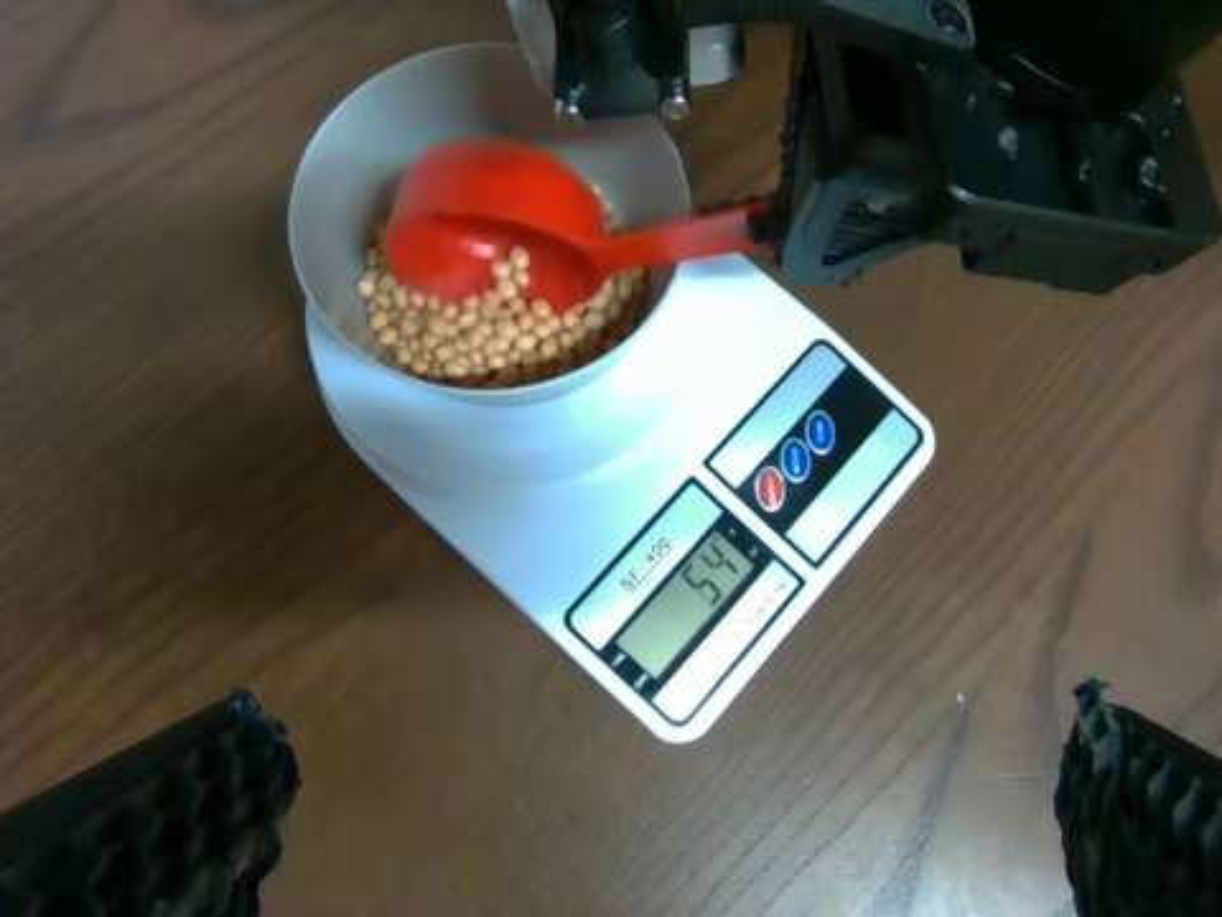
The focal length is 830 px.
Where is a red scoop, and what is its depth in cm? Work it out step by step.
Pixel: (490, 217)
Edges: (392, 211), (749, 244)
Apparent span = sqrt((749 - 392)^2 + (244 - 211)^2) = 359 px
Real span ≈ 10.6 cm
Depth = focal length * real span / apparent span = 830 * 10.6 / 359 = 24.5 cm
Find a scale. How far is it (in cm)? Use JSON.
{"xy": [619, 472], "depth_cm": 29.1}
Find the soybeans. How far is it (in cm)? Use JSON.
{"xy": [482, 324], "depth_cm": 27.1}
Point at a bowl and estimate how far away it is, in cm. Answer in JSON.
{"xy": [329, 189], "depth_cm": 25.8}
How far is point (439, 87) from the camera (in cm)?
27.0
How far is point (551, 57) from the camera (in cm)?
14.8
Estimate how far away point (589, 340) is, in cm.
27.7
